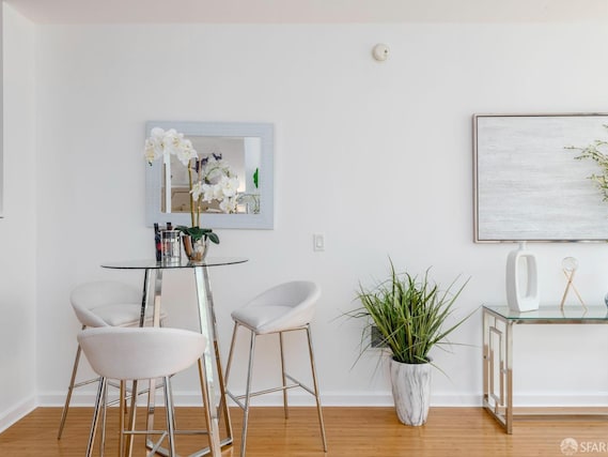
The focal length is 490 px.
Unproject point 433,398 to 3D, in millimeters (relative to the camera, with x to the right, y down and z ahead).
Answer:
(868, 1141, 3318)

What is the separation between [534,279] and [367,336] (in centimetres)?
111

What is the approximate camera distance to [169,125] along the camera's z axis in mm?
3258

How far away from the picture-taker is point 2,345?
2868 mm

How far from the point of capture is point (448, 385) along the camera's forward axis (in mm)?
3331

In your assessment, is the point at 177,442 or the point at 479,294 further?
the point at 479,294

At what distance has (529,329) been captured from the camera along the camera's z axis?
3318 millimetres

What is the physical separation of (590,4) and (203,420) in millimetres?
3505

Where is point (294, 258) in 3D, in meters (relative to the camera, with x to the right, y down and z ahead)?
(-0.07, 0.20, 3.31)

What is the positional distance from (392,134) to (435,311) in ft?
3.95

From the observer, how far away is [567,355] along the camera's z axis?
130 inches

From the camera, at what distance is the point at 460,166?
3.32 meters

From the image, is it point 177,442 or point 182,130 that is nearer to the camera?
point 177,442

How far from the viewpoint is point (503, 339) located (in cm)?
323

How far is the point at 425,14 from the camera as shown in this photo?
10.4 ft

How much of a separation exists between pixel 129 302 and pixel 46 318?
28.1 inches

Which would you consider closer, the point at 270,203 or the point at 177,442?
the point at 177,442

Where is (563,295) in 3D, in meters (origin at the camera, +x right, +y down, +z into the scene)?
(1.70, 0.44, 3.26)

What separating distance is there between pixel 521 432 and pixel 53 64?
3761 millimetres

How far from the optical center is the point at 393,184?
333 cm

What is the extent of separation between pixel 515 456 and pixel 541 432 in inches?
15.4
